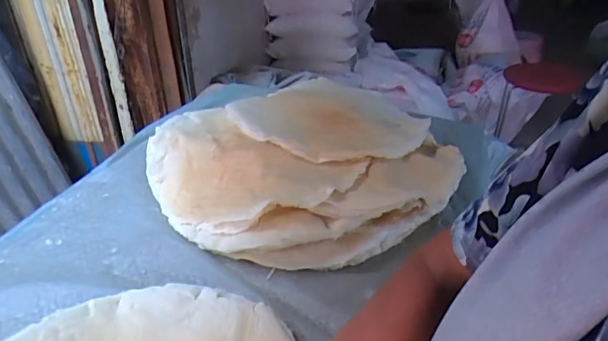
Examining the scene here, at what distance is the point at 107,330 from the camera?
0.520m

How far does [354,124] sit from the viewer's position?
0.775m

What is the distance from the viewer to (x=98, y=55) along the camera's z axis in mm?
1234

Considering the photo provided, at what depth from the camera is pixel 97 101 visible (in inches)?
52.61

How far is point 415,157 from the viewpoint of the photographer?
0.738 metres

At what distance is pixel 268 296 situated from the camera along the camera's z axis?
58.9cm

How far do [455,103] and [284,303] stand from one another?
6.461ft

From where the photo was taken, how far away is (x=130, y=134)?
1513mm

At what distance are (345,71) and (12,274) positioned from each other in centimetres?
203.3

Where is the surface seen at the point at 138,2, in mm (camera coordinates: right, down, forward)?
(-501, -508, 1363)

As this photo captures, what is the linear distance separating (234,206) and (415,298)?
355mm

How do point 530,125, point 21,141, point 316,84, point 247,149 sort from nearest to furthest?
point 247,149
point 316,84
point 21,141
point 530,125

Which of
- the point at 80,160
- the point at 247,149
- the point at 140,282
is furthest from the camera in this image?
the point at 80,160

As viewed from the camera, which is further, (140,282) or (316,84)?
(316,84)

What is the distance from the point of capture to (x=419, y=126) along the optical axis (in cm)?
81.4

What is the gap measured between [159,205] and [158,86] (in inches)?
33.50

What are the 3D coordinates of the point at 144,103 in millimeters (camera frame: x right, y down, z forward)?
(-531, -222, 1505)

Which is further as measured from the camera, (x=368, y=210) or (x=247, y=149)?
(x=247, y=149)

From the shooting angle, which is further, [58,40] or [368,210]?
[58,40]

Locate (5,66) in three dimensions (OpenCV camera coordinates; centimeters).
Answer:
(-89.2, -31.1, 134.9)

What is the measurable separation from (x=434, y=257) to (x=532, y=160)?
4.69 inches

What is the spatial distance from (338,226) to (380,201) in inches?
2.63

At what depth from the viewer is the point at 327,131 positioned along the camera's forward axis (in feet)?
2.440
